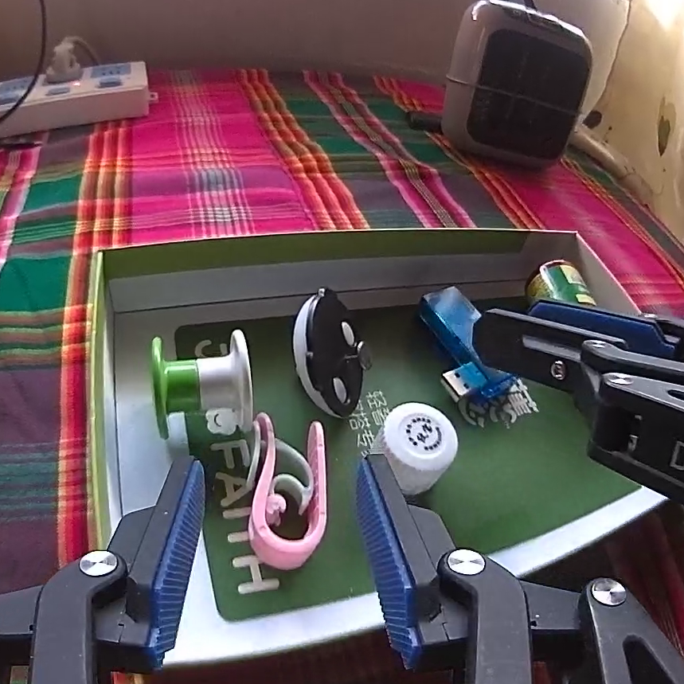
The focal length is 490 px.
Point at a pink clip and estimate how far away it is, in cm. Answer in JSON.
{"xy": [275, 550], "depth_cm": 12.8}
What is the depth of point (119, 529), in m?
0.088
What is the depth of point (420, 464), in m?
0.148
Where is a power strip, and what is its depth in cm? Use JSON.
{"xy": [111, 90], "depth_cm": 31.8}
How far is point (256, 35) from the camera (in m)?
0.439
